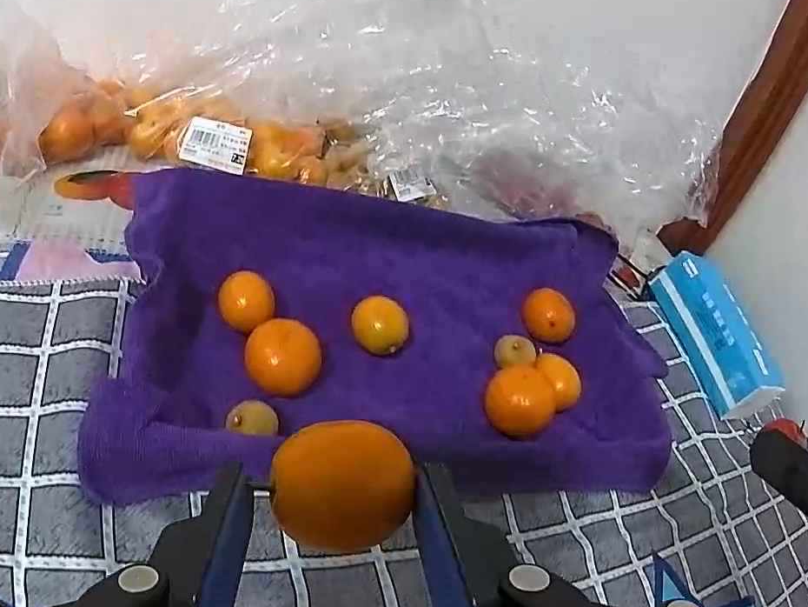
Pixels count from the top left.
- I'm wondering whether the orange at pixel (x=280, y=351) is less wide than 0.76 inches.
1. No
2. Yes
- 1
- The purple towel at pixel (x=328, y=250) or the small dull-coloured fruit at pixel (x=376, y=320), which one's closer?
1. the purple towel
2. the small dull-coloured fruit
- 2
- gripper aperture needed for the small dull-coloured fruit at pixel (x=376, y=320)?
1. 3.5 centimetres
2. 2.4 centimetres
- 1
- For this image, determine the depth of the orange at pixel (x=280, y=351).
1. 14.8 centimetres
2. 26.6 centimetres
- 2
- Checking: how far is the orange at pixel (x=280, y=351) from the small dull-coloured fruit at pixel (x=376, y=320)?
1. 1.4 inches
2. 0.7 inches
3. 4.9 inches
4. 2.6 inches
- 4
